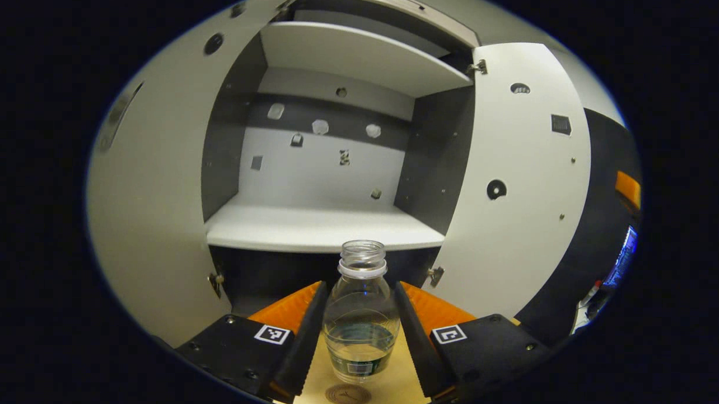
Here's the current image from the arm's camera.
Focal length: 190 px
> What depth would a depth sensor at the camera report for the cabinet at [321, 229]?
~32.0 cm
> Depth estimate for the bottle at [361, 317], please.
~11.4 cm
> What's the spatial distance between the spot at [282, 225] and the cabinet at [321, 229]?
~7.0 cm
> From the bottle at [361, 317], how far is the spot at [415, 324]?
~4.7 cm
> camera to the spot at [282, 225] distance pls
~30.5 cm
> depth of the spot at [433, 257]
~36.7 cm
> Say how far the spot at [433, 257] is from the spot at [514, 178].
~24.8 cm
